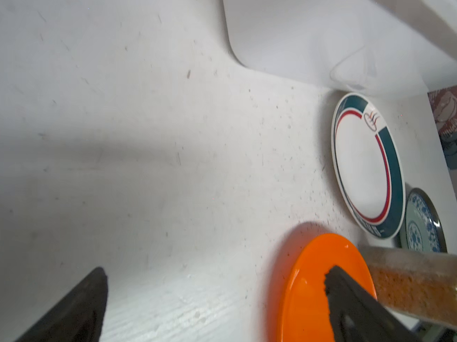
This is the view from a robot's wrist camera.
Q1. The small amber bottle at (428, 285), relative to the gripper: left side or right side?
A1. right

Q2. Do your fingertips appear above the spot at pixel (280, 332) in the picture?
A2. yes

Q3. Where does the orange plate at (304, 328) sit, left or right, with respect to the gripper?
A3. right

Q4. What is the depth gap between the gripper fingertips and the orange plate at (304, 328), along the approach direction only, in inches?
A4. 2.1 inches

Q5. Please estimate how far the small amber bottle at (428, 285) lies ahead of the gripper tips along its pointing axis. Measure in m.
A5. 0.076 meters

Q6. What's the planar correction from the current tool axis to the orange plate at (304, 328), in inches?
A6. right by 3.1 inches, down by 5.5 inches

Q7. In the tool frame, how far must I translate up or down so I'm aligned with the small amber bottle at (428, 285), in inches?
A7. down by 4.8 inches

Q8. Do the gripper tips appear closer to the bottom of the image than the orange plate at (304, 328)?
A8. no

